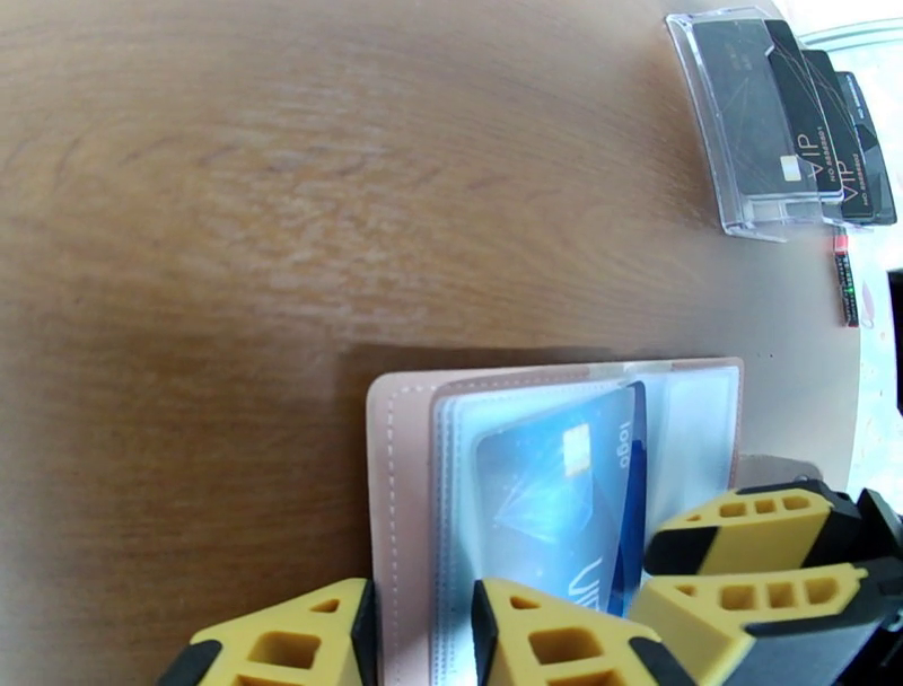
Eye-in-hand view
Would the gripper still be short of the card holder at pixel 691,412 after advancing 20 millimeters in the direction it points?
yes

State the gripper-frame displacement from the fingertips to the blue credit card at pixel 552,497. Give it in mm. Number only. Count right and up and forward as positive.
[24, 10, 17]

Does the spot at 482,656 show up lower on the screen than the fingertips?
yes

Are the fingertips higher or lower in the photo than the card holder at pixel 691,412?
lower

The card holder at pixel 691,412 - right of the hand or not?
yes

